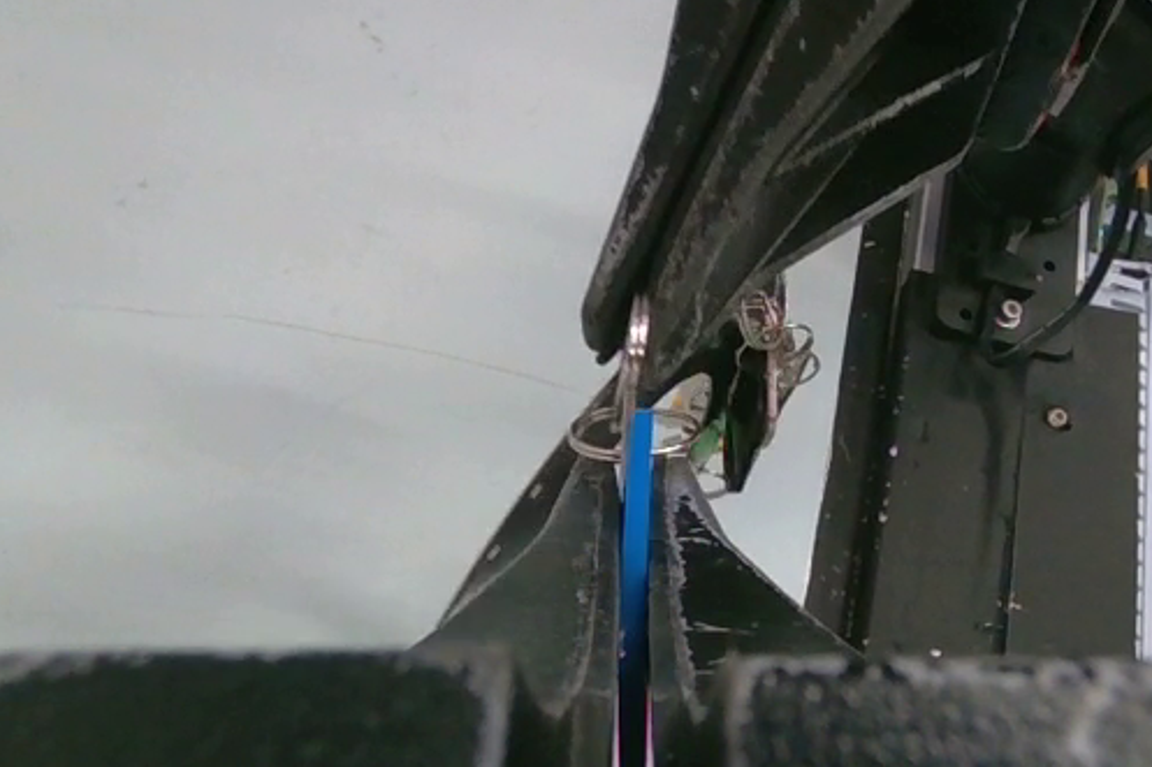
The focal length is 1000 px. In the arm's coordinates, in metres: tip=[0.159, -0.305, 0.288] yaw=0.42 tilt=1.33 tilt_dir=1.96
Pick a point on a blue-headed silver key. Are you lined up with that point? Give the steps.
Blue-headed silver key: at (636, 536)
Where the gripper would land if lowered straight down: (581, 703)
Error right in the image ~ -0.004 m
Error up in the image ~ -0.019 m (measured in the arm's xy plane; from this camera angle, the point appears above the landing spot)
Image right, in the arm's axes = (cos(yaw), sin(yaw)) = (cos(0.42), sin(0.42)) = (0.913, 0.408)
Image up, in the arm's axes = (-sin(yaw), cos(yaw)) = (-0.408, 0.913)
Move = error right * image right + error up * image up = -0.004 * (0.913, 0.408) + (-0.019) * (-0.408, 0.913) = (0.004, -0.019) m
Target = tip + move = (0.159, -0.305) + (0.004, -0.019) = (0.163, -0.324) m
Distance to move = sqrt(0.004**2 + (-0.019)**2) = 0.019 m
Lined up (within 0.02 m)? 0.019 < 0.02, so yes
